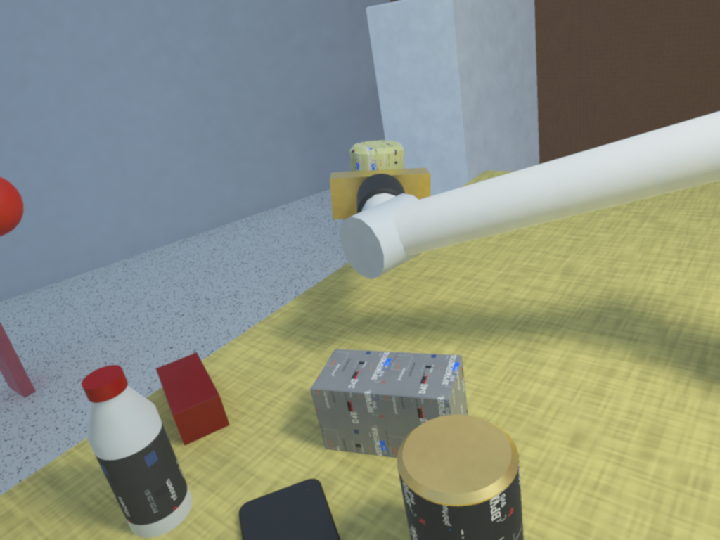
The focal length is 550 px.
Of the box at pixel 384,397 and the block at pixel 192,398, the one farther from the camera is the block.
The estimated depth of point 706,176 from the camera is 0.407 m.
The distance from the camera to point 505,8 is 1.643 m.
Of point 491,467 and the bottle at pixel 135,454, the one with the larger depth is the bottle at pixel 135,454.
